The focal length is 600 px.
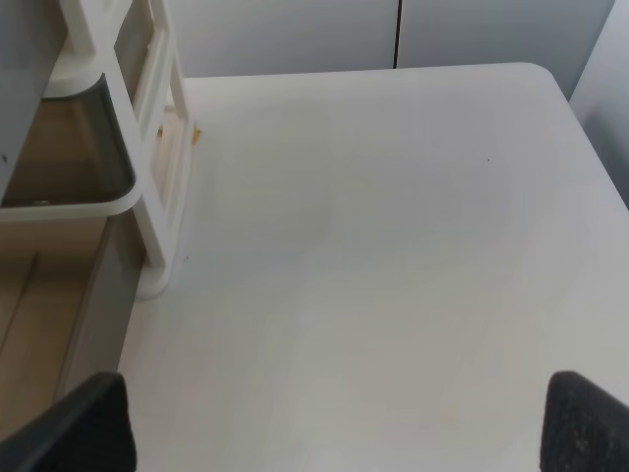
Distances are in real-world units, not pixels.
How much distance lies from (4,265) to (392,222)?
302mm

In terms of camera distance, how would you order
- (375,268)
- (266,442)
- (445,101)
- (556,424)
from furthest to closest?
(445,101) → (375,268) → (266,442) → (556,424)

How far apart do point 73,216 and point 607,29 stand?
0.58 meters

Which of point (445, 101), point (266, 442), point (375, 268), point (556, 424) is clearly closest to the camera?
point (556, 424)

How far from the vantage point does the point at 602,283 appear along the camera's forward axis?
46.3 centimetres

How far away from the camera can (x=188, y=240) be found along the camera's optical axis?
0.48m

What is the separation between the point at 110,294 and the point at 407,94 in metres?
0.36

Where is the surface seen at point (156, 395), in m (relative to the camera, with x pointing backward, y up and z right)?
(-0.400, -0.105, -0.106)

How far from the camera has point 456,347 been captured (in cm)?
42.5

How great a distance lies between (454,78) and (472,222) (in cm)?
20.1

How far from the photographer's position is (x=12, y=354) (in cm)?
40.8

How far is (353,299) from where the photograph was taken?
1.476 feet

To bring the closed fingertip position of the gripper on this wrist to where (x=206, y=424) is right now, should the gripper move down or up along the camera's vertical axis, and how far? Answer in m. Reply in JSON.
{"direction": "down", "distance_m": 0.091}

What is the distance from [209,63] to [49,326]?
1.253 ft

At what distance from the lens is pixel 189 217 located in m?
0.50

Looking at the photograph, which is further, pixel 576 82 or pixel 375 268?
pixel 576 82

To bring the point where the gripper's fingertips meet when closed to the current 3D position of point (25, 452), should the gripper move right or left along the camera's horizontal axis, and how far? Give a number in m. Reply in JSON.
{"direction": "left", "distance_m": 0.046}

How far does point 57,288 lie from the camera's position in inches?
17.39

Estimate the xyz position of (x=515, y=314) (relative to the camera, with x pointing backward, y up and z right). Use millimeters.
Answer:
(-444, -57, 147)

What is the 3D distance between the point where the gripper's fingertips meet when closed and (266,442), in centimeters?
28.1

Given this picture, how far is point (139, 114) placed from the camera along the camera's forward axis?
412 millimetres

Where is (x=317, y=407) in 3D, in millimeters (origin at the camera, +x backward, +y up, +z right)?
(-396, -112, 1)

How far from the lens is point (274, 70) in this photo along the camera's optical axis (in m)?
0.70

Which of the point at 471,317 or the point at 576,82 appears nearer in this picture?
the point at 471,317

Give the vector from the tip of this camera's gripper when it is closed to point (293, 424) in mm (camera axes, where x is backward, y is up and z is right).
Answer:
(-268, -91, -18)

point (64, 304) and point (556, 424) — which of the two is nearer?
point (556, 424)

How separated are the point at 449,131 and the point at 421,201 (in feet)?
0.32
